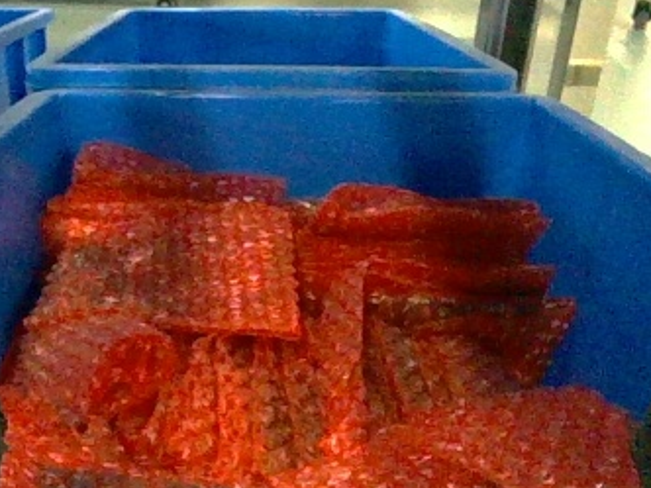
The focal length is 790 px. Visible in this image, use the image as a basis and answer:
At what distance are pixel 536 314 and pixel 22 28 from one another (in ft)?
2.112

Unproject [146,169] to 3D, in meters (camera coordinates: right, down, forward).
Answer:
(-0.114, -0.048, 0.492)

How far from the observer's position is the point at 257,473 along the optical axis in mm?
299

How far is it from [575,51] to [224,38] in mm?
407

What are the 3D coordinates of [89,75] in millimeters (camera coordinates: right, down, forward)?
(-167, -120, 541)

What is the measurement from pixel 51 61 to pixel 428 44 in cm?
37.3

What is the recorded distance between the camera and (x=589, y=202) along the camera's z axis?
0.449m

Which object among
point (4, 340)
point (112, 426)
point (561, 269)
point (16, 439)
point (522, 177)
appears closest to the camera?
point (16, 439)

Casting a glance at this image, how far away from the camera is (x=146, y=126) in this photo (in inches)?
20.70

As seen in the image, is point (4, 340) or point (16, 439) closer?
point (16, 439)

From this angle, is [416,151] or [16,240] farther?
[416,151]

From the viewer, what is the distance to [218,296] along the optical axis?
0.395m

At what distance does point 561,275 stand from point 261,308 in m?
0.185

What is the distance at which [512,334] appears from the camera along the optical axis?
446 mm

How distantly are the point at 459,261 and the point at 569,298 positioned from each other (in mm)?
63

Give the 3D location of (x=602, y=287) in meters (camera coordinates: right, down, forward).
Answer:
(0.143, 0.022, 0.425)

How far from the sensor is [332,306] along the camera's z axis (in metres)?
0.405

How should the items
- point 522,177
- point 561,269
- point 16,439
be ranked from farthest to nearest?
point 522,177, point 561,269, point 16,439

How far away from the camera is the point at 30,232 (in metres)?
0.445

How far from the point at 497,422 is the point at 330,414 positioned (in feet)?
0.214

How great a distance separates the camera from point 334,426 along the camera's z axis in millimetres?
312

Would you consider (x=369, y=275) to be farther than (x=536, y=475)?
Yes

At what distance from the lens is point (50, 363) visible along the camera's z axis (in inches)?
13.20
